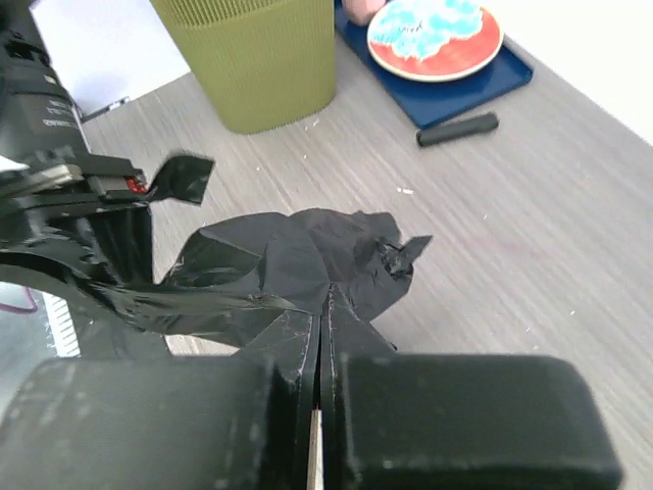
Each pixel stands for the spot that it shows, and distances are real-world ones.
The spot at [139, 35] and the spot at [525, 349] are 780 mm apart.
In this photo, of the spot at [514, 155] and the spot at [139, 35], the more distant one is the spot at [139, 35].
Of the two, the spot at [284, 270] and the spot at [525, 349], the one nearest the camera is the spot at [284, 270].
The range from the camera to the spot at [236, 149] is 625 mm.
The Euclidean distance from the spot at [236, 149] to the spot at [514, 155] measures 416 mm.
